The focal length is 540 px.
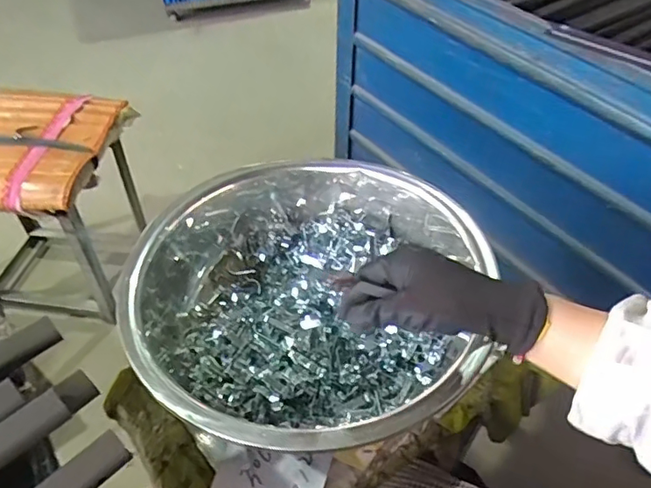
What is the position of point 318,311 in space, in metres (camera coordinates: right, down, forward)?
(-0.008, 0.076, 0.602)

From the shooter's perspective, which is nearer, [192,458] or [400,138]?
[192,458]

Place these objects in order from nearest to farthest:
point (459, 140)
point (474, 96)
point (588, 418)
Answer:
point (588, 418)
point (474, 96)
point (459, 140)

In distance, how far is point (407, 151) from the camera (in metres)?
1.250

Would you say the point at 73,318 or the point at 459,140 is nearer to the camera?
the point at 459,140

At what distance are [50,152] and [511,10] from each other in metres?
0.863

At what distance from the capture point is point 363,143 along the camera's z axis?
1.389 metres

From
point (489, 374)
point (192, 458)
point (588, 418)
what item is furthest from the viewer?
point (489, 374)

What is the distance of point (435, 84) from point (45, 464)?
0.927 meters

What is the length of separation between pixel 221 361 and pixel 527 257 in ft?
2.369

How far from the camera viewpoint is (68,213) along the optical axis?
3.509 ft

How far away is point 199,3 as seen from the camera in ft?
8.121

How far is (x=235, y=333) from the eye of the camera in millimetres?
586

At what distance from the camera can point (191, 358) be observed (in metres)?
0.565

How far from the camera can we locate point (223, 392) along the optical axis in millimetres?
534

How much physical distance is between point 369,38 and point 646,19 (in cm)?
55.4

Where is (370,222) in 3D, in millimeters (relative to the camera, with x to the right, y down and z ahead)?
(61, -29, 720)

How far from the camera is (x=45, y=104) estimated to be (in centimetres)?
113.9

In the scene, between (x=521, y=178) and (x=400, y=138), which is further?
(x=400, y=138)

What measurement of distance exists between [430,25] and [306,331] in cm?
70.1

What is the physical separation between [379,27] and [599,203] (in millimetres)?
564

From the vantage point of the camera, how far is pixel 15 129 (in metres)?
1.071

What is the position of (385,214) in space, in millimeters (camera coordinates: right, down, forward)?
(79, -38, 703)
